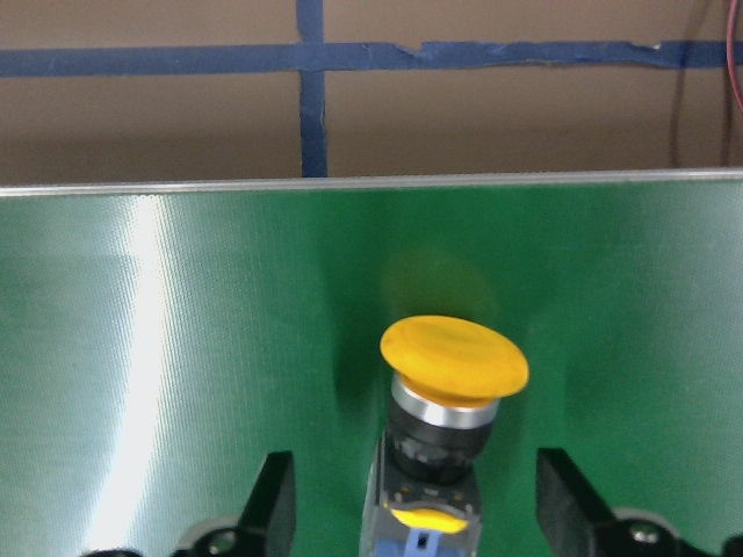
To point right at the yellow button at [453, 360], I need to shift 0.9 centimeters right and 3.8 centimeters up.
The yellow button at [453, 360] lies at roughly 14.4 centimeters from the camera.
